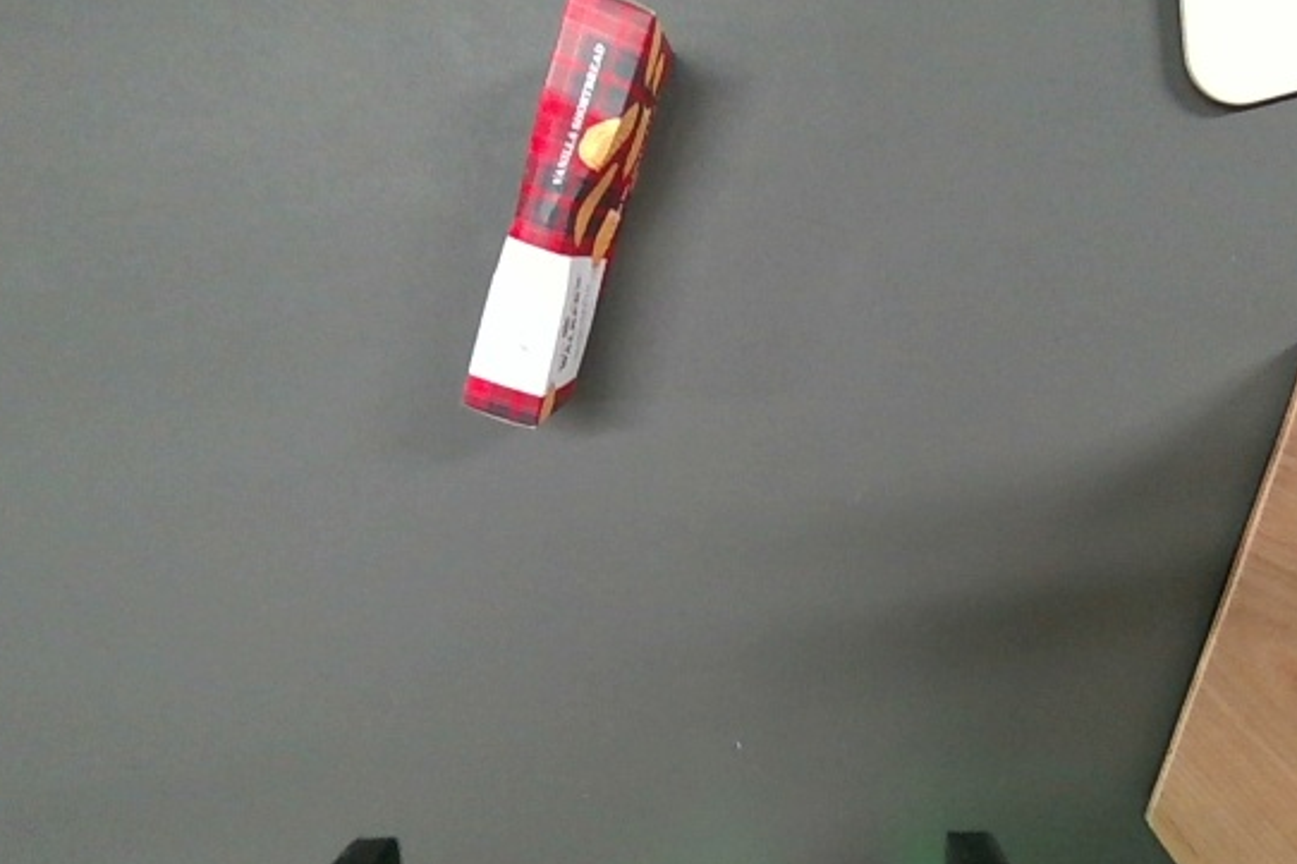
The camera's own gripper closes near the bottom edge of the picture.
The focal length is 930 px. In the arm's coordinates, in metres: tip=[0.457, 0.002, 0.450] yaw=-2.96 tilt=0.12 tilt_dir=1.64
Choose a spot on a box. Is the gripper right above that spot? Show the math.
Box: at (611, 65)
Going straight down, the gripper lands at: (721, 428)
Offset right in the picture ≈ -0.046 m
Offset up in the picture ≈ 0.191 m
Picture right, in the arm's axes = (cos(yaw), sin(yaw)) = (cos(-2.96), sin(-2.96)) = (-0.984, -0.181)
Picture up, in the arm's axes = (-sin(yaw), cos(yaw)) = (0.181, -0.984)
Move = offset right * picture right + offset up * picture up = -0.046 * (-0.984, -0.181) + 0.191 * (0.181, -0.984) = (0.080, -0.180) m
Goal = tip + move = (0.457, 0.002) + (0.080, -0.180) = (0.537, -0.178) m
Distance to move = sqrt(0.080^2 + (-0.180)^2) = 0.197 m
Lined up (within 0.02 m)? 0.197 >= 0.02, so no
